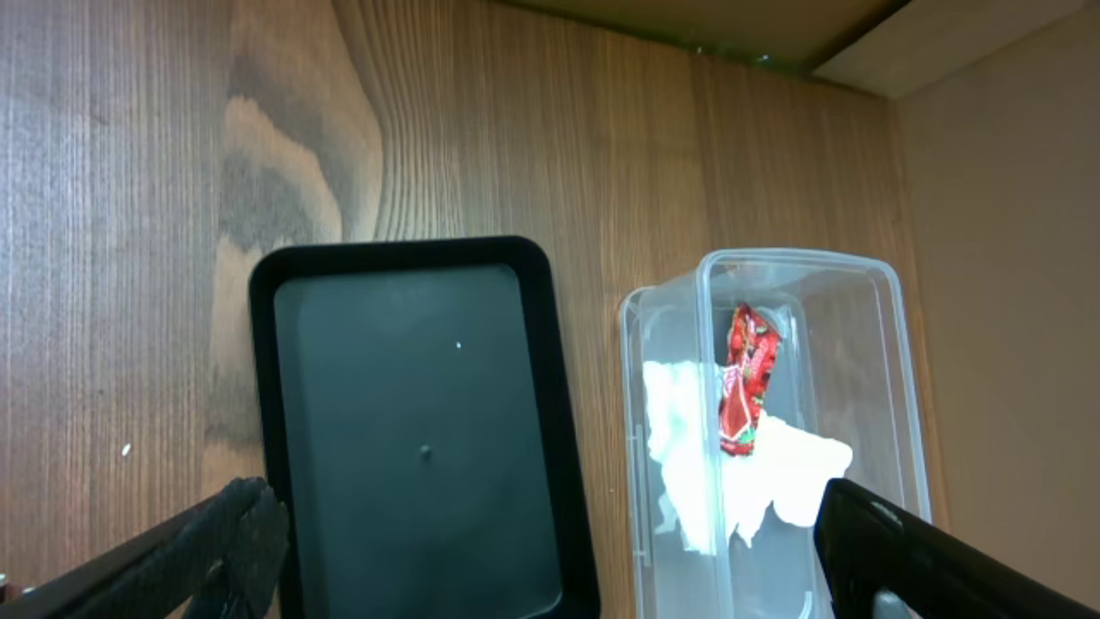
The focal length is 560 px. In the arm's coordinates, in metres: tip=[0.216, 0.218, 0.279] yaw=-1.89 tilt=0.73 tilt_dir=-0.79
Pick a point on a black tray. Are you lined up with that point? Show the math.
Black tray: at (418, 415)
Where the gripper would land if it went straight down: (376, 436)
Offset right in the picture ≈ 0.026 m
Offset up in the picture ≈ 0.014 m
Picture right, in the arm's axes = (cos(yaw), sin(yaw)) = (cos(-1.89), sin(-1.89)) = (-0.314, -0.949)
Picture up, in the arm's axes = (-sin(yaw), cos(yaw)) = (0.949, -0.314)
Move = offset right · picture right + offset up · picture up = 0.026 · (-0.314, -0.949) + 0.014 · (0.949, -0.314) = (0.005, -0.029) m
Target = tip + move = (0.216, 0.218) + (0.005, -0.029) = (0.221, 0.189) m
Distance to move = √(0.005² + (-0.029)²) = 0.029 m
Lined up (within 0.02 m)? 0.029 ≥ 0.02, so no
